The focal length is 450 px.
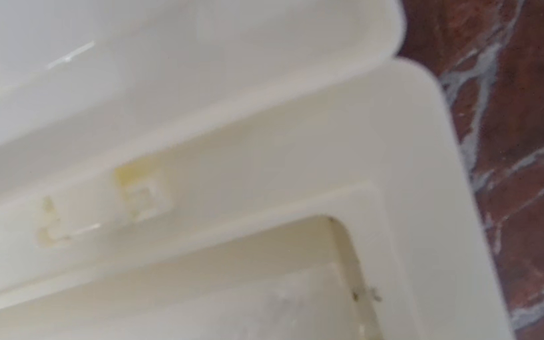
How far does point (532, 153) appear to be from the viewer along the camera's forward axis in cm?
15.6

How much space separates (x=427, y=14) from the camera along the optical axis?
149mm

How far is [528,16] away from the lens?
0.489 feet

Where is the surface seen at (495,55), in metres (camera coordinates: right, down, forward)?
(0.061, -0.031, 0.151)

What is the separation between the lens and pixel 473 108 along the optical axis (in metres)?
0.15

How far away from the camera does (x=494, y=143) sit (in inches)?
6.13

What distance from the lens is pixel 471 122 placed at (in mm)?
155

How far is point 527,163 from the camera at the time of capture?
157 mm

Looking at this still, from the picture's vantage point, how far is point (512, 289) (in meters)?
0.16

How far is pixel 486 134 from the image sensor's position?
15.5cm
